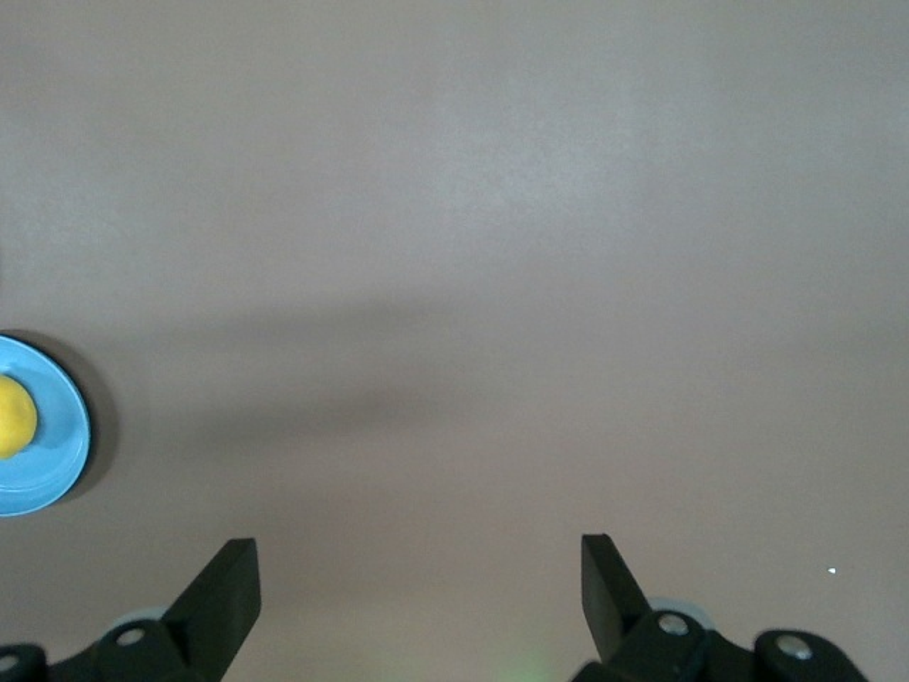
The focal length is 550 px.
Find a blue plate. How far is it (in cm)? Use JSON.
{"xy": [57, 471], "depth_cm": 58.1}
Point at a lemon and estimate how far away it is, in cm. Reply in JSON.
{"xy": [12, 418], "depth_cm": 53.0}
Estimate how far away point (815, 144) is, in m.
0.548
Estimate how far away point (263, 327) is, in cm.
56.9
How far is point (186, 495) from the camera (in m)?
0.603
